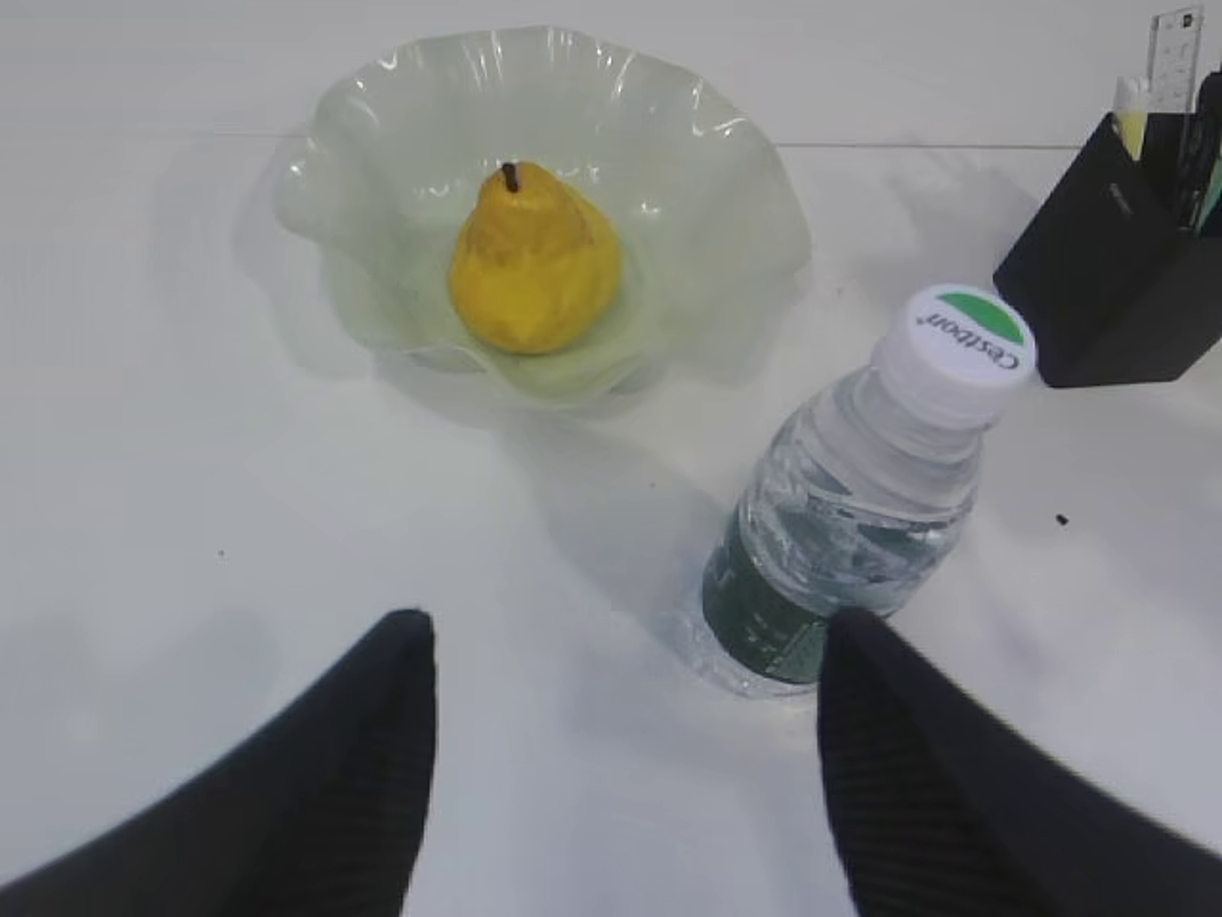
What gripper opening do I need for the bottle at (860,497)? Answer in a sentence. To grasp the bottle at (860,497), the gripper must open about 2.2 in.
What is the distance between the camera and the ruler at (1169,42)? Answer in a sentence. From the viewpoint of this photo, the ruler at (1169,42) is 15.3 in away.
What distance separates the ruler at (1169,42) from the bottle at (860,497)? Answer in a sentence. distance from the ruler at (1169,42) to the bottle at (860,497) is roughly 11.1 in
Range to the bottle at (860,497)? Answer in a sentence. The bottle at (860,497) sits 9.5 in from the camera.
